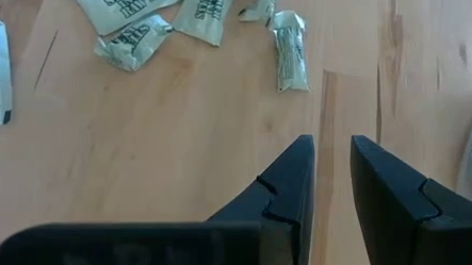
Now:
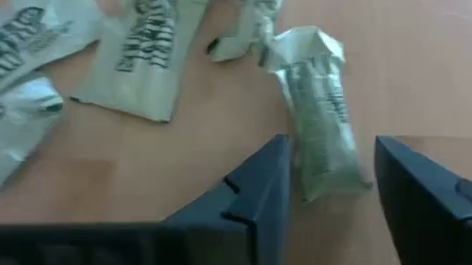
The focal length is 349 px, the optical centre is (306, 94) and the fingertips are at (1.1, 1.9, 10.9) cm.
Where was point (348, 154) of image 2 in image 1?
[302, 73]
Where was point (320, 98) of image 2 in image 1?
[292, 46]
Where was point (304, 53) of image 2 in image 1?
[286, 23]
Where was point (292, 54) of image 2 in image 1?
[281, 23]
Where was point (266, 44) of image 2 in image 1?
[270, 16]
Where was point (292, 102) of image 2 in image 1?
[278, 46]
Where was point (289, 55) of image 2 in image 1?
[279, 23]
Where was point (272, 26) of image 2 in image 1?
[274, 8]
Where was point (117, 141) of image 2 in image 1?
[194, 51]
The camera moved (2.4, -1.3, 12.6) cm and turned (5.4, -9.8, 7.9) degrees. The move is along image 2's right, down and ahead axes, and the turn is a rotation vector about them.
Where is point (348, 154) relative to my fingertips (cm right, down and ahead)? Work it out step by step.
In image 1: (302, 73)
Lens distortion: small
Corrected for the turn = (302, 73) rotated by (-5.4, 9.8, -7.9) degrees = (361, 102)
Disparity in y = 102 - 154 = -52 px
Pixels from centre = 102 - 94 = 8 px
Depth = (focal length * move down - pixels from centre * move ahead) / disparity = (349 * (-1.3) - 8 * 12.6) / (-52) = (-453.7 - 100.8) / (-52) = -554.5 / (-52) = 10.7 cm
Right of the camera = (x - centre x) * depth / focal length = (348 - 306) * 10.7 / 349 = 1.3 cm
Down from the camera = (y - centre y) * depth / focal length = (154 - 94) * 10.7 / 349 = 1.8 cm
From the fingertips = (right, down, depth) - fingertips = (1.3, 1.8, 10.7) - (1.1, 1.9, 10.9) = (0.2, -0.1, -0.2) cm
Is that point where the fingertips would close? yes
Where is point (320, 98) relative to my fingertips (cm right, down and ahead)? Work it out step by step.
In image 1: (292, 46)
Lens distortion: small, but the shift is too small to rely on once the turn is undone
Depth by eye ~ 11.0 cm
Right of the camera = (x - centre x) * depth / focal length = (320 - 306) * 11.0 / 349 = 0.4 cm
Down from the camera = (y - centre y) * depth / focal length = (98 - 94) * 11.0 / 349 = 0.1 cm
From the fingertips = (right, down, depth) - fingertips = (0.4, 0.1, 11.0) - (1.1, 1.9, 10.9) = (-0.7, -1.8, 0.1) cm
Is that point where the fingertips would close? maybe
